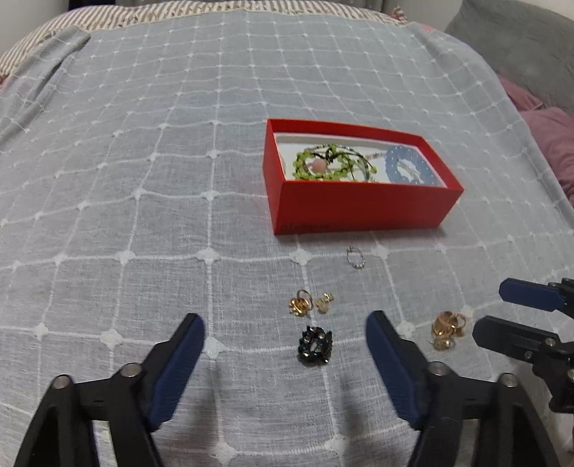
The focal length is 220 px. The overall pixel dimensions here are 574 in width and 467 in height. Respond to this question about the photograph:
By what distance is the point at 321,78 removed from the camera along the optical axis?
0.48 m

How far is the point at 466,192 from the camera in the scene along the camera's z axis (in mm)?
299

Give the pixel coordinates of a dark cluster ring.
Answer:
[315, 346]

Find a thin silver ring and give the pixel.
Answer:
(354, 258)

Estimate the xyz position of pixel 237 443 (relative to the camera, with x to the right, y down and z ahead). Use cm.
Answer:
(-3.0, 12.0, 12.0)

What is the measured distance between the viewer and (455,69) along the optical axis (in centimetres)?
47.8

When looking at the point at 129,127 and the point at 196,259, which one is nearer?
the point at 196,259

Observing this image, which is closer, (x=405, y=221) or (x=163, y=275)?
(x=163, y=275)

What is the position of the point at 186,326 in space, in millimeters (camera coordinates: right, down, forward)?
(-42, 36, 100)

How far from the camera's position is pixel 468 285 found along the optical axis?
206 mm

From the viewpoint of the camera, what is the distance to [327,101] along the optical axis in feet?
1.37

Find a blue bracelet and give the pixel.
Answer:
[412, 167]

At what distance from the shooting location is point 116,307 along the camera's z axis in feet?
0.52

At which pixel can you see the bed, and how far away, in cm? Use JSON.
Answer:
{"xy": [143, 180], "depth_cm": 24.0}

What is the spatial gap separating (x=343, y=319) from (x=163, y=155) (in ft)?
0.84

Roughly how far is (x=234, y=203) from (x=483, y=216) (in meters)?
0.31

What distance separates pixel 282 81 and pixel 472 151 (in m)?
0.39

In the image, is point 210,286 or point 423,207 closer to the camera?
point 210,286

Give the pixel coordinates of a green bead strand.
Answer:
(315, 163)

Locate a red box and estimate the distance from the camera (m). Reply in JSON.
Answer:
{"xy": [362, 201], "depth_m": 0.200}

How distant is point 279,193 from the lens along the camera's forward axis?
7.30 inches

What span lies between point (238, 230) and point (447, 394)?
0.19 meters

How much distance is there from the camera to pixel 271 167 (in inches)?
8.43
